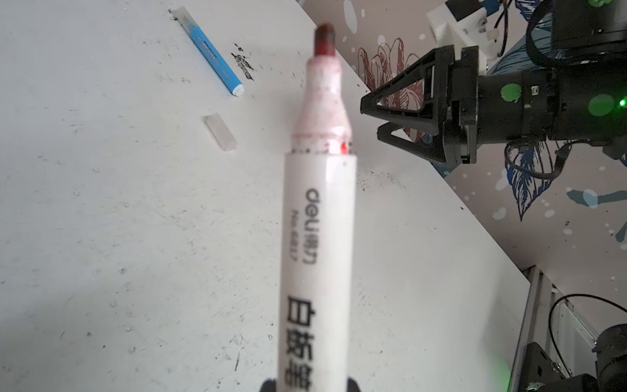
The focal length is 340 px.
| farther item, the spot at (322,1) vs the spot at (131,115) | The spot at (322,1) |
| d_depth(the spot at (86,71), the spot at (295,152)) | 23 cm |
| camera range to the spot at (582,232) | 56 cm |
| the spot at (245,356) distance from viewpoint | 24 cm |
| the spot at (575,262) z distance from camera | 58 cm |
